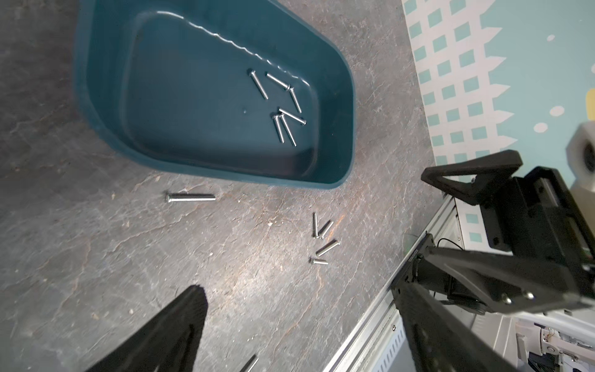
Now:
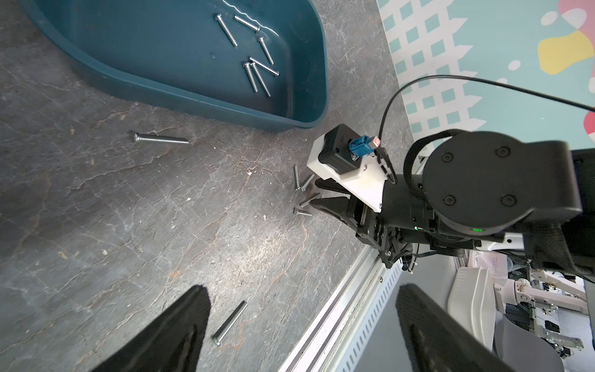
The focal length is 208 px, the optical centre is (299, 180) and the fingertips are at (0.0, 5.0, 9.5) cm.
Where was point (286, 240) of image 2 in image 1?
[301, 290]
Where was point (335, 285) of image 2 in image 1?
[346, 335]
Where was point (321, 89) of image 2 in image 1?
[348, 146]
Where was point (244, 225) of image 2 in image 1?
[261, 277]
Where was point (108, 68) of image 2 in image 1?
[151, 162]
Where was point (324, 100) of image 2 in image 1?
[350, 158]
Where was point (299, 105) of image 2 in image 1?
[324, 163]
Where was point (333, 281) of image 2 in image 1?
[344, 331]
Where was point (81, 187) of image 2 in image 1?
[116, 249]
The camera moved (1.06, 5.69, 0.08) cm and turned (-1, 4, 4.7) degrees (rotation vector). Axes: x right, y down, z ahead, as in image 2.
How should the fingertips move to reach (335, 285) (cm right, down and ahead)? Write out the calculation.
Same point in image 1: (346, 335)
Lens distortion: small, but non-square pixels can throw off triangulation
Estimated depth ≈ 32.8 cm
Right of the camera ≈ 5.7 cm
Down from the camera ≈ 15.6 cm
From the fingertips = (right, down, depth) - fingertips = (5.7, 15.6, 32.8) - (0.0, 5.0, 9.5) = (5.7, 10.6, 23.3) cm
Would the fingertips close on that exact spot? no
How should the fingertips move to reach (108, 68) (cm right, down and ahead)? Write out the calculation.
Same point in image 1: (151, 162)
Lens distortion: small
Without the rotation = (151, 162) rotated by (1, -4, -4.7) degrees = (127, 171)
Disparity in y = 171 - 68 = 103 px
Pixels from centre = 171 - 180 = -9 px
Depth = (focal length × move down - pixels from centre × move ahead) / disparity = (208 × 5.69 - (-9) × 0.08) / 103 = (1183.52 - (-0.72)) / 103 = 1184.24 / 103 = 11.5 cm
Right of the camera ≈ -10.6 cm
Down from the camera ≈ -5.8 cm
From the fingertips = (right, down, depth) - fingertips = (-10.6, -5.8, 11.5) - (0.0, 5.0, 9.5) = (-10.6, -10.8, 2.0) cm
Would the fingertips close on that exact spot? no
